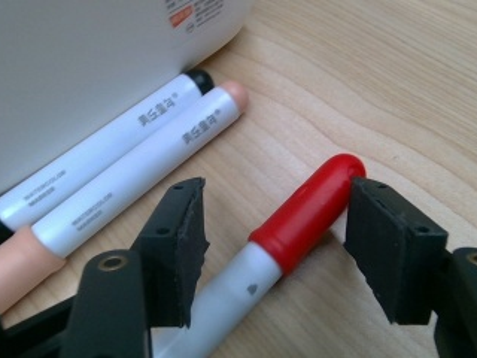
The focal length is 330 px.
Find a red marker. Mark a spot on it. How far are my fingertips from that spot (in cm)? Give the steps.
Where the fingertips would meet: at (274, 198), depth ≈ 11.2 cm
Red marker: at (306, 209), depth ≈ 9.9 cm
Forward = object depth − fingertip depth = 9.9 − 11.2 = -1.3 cm
Right of the fingertips ≈ 0.9 cm
Down from the fingertips ≈ 0.3 cm
Total distance = √(forward² + right² + down²) = √((-1.3)² + 0.9² + 0.3²) = 1.6 cm
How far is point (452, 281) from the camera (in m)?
0.061
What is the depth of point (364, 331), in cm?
10.0
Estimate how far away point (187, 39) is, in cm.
11.9
